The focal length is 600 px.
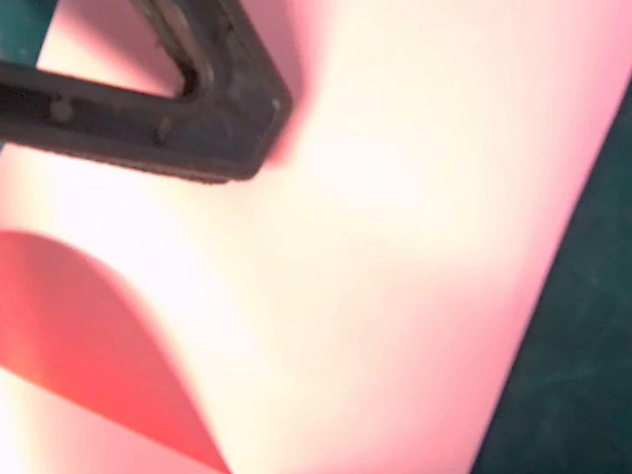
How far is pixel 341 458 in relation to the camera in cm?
9.4

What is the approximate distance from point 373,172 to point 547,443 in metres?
0.043

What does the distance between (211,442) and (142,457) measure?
0.044 ft

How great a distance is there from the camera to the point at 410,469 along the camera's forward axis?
9.1cm

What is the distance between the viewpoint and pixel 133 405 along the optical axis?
10.4 centimetres

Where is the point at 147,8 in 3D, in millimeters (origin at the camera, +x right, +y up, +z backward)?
(-25, 31, -84)

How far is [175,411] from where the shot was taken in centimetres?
10.2

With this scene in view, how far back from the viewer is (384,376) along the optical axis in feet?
0.302

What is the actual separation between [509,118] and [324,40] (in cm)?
3.0

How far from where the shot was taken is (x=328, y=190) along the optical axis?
0.307 ft

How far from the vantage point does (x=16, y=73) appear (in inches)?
2.58

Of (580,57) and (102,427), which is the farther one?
(102,427)

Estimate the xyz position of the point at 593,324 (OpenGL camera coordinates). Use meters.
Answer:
(0.037, -0.011, -0.086)

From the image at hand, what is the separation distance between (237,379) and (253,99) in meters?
0.042

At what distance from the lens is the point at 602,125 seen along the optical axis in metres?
0.084

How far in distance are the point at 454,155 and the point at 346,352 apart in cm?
3.2

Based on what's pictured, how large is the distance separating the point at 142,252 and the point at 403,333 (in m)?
0.047

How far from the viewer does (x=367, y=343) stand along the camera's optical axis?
9.2 cm

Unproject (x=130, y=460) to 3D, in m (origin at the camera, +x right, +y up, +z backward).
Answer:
(-0.033, -0.036, -0.104)
